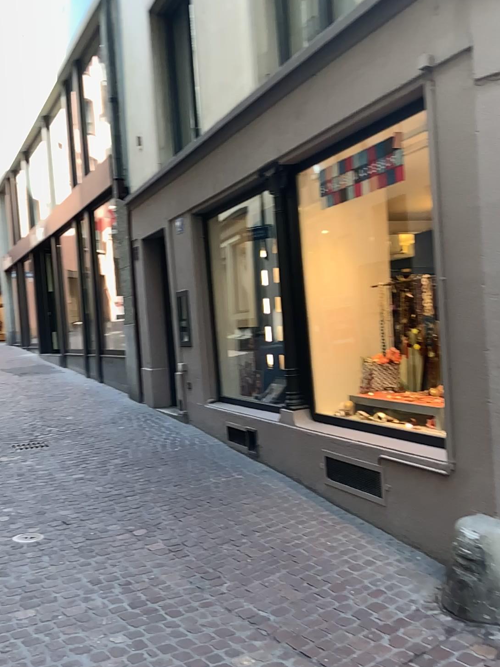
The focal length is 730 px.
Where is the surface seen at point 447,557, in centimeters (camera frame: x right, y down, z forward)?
(107, 121, 396)

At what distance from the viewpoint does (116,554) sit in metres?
4.55

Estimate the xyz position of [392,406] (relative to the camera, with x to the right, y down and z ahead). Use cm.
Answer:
(94, 48, 489)

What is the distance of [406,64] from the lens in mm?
4213

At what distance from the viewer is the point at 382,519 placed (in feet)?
15.9

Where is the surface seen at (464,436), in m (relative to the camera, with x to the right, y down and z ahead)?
(1.16, 0.56, 3.99)

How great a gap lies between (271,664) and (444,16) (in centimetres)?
330

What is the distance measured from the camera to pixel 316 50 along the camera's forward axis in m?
4.94

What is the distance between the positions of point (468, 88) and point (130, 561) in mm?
3253

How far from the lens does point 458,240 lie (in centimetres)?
390

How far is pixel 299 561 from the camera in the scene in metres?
4.37

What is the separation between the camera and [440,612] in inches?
143

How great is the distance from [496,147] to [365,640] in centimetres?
244

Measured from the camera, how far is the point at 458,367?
4005mm

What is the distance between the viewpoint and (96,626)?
11.7ft
